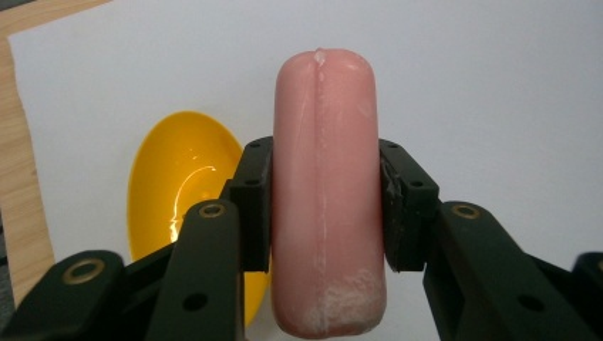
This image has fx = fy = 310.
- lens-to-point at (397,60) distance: 272 mm
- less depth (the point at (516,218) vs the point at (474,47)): The point at (516,218)
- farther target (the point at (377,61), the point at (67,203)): The point at (377,61)
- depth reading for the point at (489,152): 239 mm
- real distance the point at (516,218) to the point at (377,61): 165 mm
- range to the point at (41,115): 246 mm
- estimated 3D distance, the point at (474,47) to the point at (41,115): 373 mm
